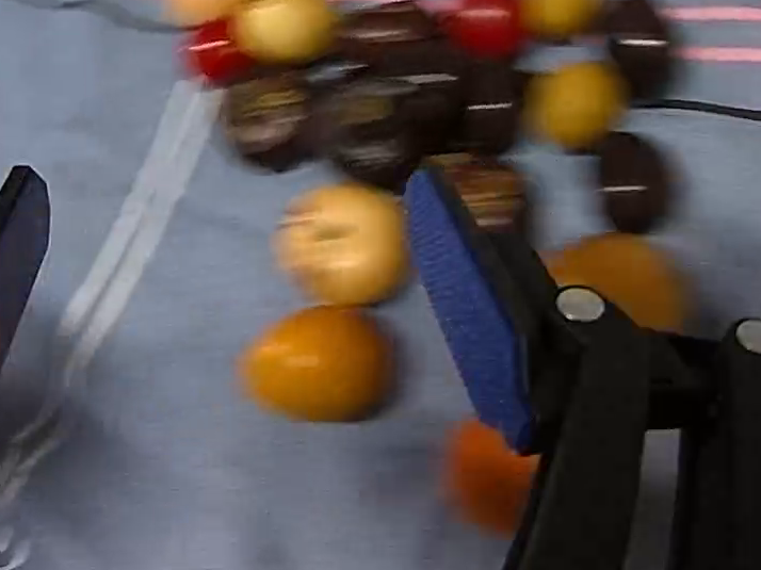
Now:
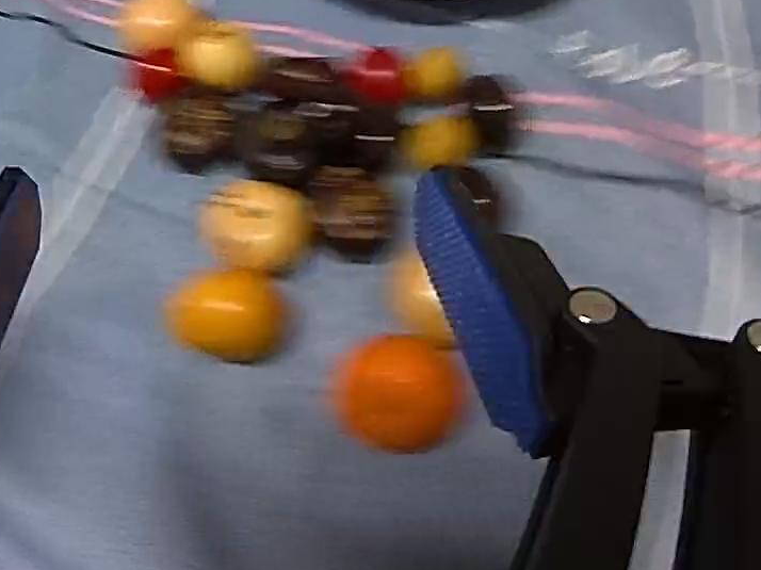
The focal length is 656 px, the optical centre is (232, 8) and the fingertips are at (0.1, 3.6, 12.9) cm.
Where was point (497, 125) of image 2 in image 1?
[646, 63]
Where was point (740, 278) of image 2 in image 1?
out of view
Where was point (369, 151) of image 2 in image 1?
[483, 125]
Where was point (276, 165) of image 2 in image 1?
[364, 160]
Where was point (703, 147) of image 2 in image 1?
out of view
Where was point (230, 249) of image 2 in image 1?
[309, 282]
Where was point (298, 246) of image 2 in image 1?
[402, 264]
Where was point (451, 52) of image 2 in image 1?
out of view
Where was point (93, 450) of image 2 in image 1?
[168, 528]
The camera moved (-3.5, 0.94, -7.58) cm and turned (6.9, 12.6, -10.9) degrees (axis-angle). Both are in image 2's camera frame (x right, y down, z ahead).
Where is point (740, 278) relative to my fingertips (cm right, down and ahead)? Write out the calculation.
Match in image 1: out of view, so can't triangulate
Estimated depth ≈ 18.8 cm
Right of the camera ≈ 20.5 cm
Down from the camera ≈ 10.9 cm
Offset = (right, down, depth) - fingertips = (20.5, 10.9, 18.8) - (0.1, 3.6, 12.9) = (20.4, 7.3, 5.9) cm
Between the fingers? no
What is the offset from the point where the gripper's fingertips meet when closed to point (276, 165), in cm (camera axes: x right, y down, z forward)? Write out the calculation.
Match in image 1: (364, 160)
Lens distortion: small
Without the rotation = (364, 160) rotated by (-6.9, -12.6, 10.9) degrees = (182, 252)
Shift in x = 182 - 276 = -94 px
Pixels from centre = 182 - 232 = -50 px
Depth = (focal length * move right - pixels from centre * move ahead) / shift = (656 * (-3.5) - (-50) * (-7.58)) / (-94) = (-2296 - 379) / (-94) = -2675 / (-94) = 28.5 cm
Right of the camera ≈ 2.0 cm
Down from the camera ≈ 7.0 cm
Offset = (right, down, depth) - fingertips = (2.0, 7.0, 28.5) - (0.1, 3.6, 12.9) = (1.9, 3.4, 15.6) cm
Between the fingers? no
